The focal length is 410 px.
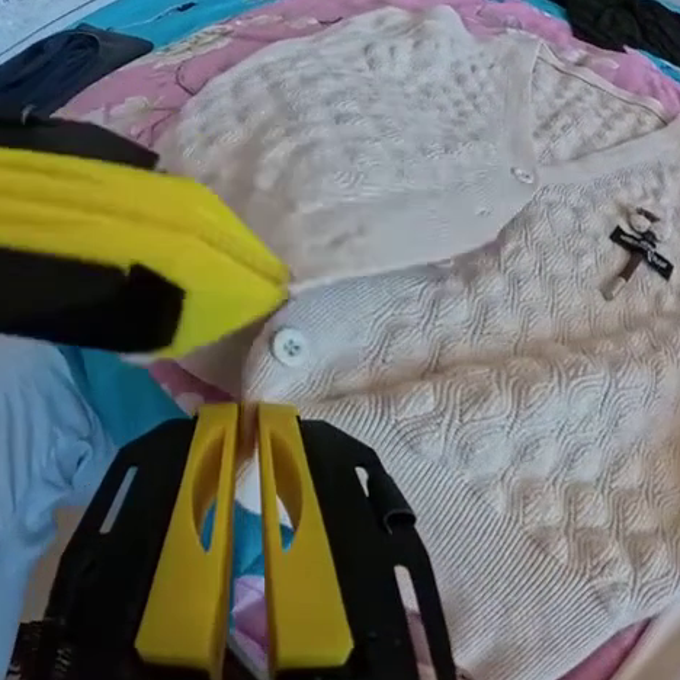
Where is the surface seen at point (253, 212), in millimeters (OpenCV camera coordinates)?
(-60, -94, 290)

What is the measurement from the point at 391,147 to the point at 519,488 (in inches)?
10.55

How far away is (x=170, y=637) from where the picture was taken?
0.049 metres

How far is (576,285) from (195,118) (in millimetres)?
368

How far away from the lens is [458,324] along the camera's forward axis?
0.793 ft

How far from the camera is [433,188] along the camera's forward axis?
0.985ft

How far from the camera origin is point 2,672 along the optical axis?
0.550 feet

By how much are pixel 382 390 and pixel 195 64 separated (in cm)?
52.5

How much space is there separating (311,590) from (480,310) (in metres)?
0.215

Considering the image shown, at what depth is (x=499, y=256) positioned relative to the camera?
270 mm

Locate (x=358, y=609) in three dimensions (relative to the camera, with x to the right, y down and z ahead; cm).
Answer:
(0.5, 4.5, 6.0)

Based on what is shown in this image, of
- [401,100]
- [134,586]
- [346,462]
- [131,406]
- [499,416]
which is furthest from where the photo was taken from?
[401,100]

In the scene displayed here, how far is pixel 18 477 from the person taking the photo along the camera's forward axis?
9.47 inches

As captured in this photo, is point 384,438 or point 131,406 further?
point 131,406

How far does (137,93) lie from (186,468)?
552 mm

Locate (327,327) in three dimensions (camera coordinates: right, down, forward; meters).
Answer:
(-0.007, -0.007, 0.233)

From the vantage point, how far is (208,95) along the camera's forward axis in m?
0.400

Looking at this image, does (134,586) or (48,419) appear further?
(48,419)

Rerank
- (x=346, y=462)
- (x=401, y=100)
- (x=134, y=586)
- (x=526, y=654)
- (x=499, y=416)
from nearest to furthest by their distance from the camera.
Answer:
(x=134, y=586)
(x=346, y=462)
(x=526, y=654)
(x=499, y=416)
(x=401, y=100)

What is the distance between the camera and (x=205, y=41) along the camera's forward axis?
553 millimetres

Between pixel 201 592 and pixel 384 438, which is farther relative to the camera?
pixel 384 438

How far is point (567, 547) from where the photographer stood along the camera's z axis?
0.569 ft

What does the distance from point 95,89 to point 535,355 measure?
0.661m
